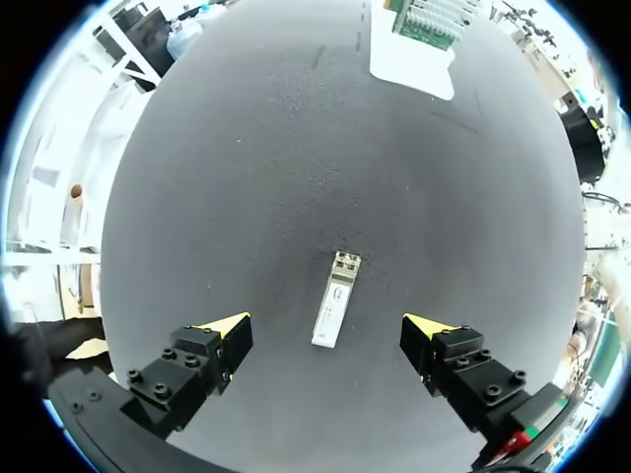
What's the distance to pixel (468, 372) from the camera position (metres)?
Answer:
Around 0.047 m.
What distance separates pixel (468, 372) from pixel (365, 167) (metres)?
Answer:
Around 0.122 m.
What is the distance between pixel (214, 298) and pixel (254, 393), measured point to point (metres)?
Answer:
Around 0.076 m.
the depth at pixel (254, 393) (metres)?
Answer:
Around 0.113 m.
From this vantage point, how far off is pixel (365, 167) (metres)?
Answer:
Around 0.125 m.
